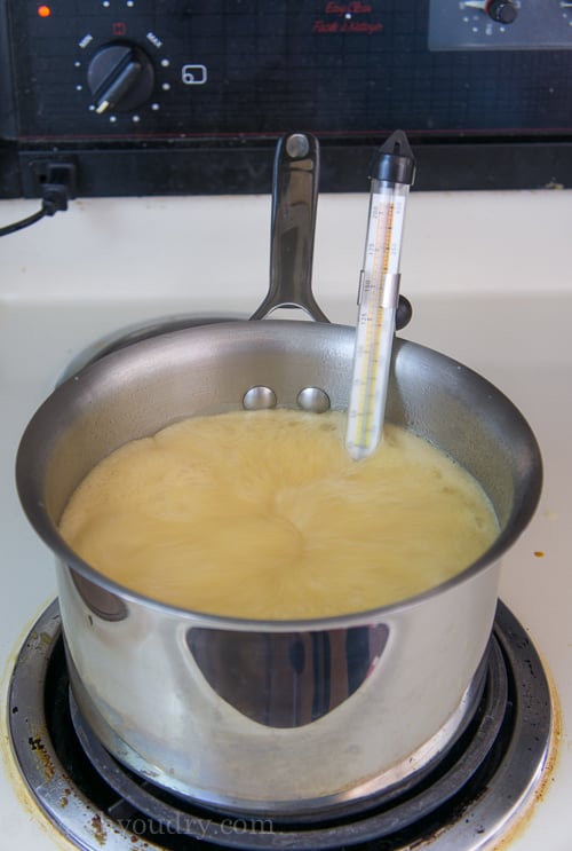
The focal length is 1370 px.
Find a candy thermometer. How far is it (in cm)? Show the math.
Pixel: (378, 293)
Endpoints: (357, 458), (396, 131)
Size in the image = sqrt((396 - 357)^2 + (458 - 131)^2) = 329 px
Real size ≈ 15.2 cm
Distance from the camera = focal length * real size / size in the image = 1370 * 15.2 / 329 = 63.3 cm
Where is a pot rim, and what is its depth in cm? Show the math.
Pixel: (236, 622)
Endpoints: (16, 485), (533, 512)
Size in the image = sqrt((533 - 16)^2 + (512 - 485)^2) = 518 px
Real size ≈ 18.8 cm
Distance from the camera = focal length * real size / size in the image = 1370 * 18.8 / 518 = 49.7 cm
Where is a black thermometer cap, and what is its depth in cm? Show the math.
Pixel: (395, 160)
Endpoints: (391, 182), (399, 131)
Size in the image = sqrt((399 - 391)^2 + (182 - 131)^2) = 52 px
Real size ≈ 2.3 cm
Distance from the camera = focal length * real size / size in the image = 1370 * 2.3 / 52 = 60.6 cm
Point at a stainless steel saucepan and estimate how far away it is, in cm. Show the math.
Pixel: (273, 670)
Endpoints: (283, 148), (283, 817)
Size in the image = 817 - 148 = 669 px
Real size ≈ 25.9 cm
Distance from the camera = focal length * real size / size in the image = 1370 * 25.9 / 669 = 53.0 cm
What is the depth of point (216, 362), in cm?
67.2
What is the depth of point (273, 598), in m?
0.553
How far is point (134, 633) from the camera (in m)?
0.497
